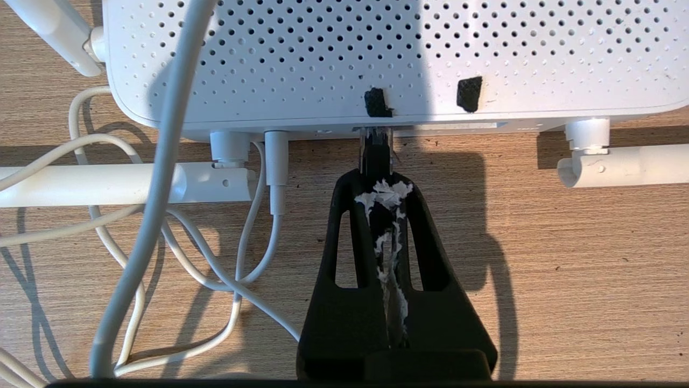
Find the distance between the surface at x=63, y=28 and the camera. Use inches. 4.4 inches
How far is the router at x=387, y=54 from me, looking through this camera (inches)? 4.3 inches
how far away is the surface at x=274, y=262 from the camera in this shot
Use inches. 5.8 inches
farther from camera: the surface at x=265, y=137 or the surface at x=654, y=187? The surface at x=654, y=187
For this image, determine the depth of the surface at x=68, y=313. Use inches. 5.8 inches
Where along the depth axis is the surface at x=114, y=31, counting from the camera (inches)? 4.3 inches
